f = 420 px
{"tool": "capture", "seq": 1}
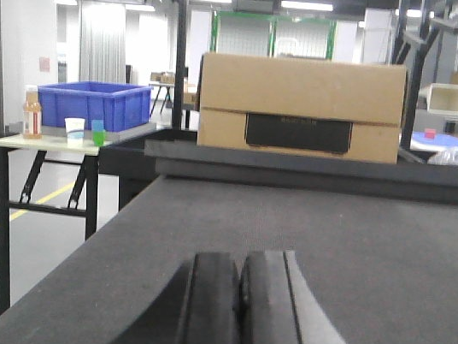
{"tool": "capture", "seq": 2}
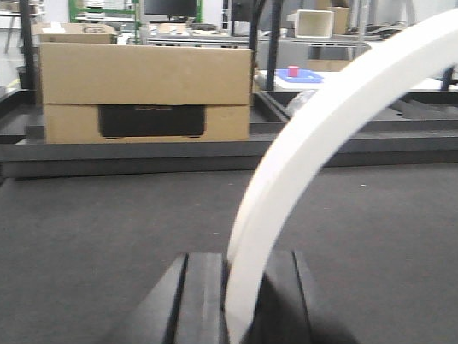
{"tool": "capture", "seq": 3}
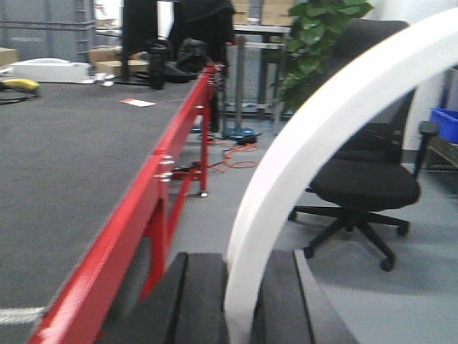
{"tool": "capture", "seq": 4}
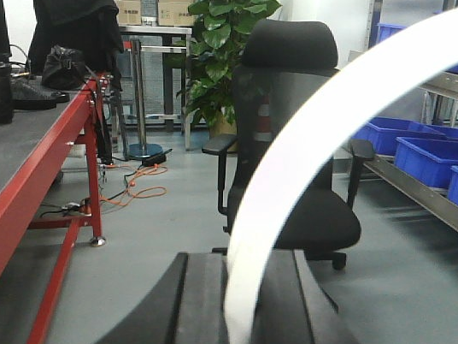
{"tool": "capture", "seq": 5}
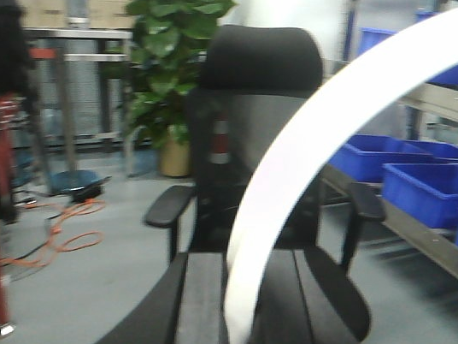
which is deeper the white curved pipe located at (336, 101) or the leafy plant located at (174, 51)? leafy plant
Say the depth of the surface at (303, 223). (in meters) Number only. 1.478
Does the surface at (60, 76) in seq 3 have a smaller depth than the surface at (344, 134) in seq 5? No
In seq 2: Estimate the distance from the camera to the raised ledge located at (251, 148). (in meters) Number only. 1.011
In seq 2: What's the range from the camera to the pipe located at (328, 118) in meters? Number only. 0.082
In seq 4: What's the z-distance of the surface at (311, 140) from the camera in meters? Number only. 0.084
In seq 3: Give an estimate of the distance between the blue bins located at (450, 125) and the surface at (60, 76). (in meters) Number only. 2.426
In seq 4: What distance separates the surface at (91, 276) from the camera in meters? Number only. 1.906
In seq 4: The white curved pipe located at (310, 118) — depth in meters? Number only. 0.086
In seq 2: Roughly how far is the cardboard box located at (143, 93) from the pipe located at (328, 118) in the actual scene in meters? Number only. 0.894
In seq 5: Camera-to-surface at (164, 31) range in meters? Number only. 2.328
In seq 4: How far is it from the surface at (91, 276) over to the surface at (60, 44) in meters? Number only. 1.179
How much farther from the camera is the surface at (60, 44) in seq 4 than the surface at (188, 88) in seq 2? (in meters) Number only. 1.222
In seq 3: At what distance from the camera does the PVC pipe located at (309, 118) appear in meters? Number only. 0.087
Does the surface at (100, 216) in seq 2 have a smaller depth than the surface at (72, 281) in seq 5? Yes
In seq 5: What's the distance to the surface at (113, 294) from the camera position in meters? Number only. 1.761
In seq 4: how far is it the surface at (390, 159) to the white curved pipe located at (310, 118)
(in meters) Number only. 2.539
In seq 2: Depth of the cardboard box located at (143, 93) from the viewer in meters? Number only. 0.935
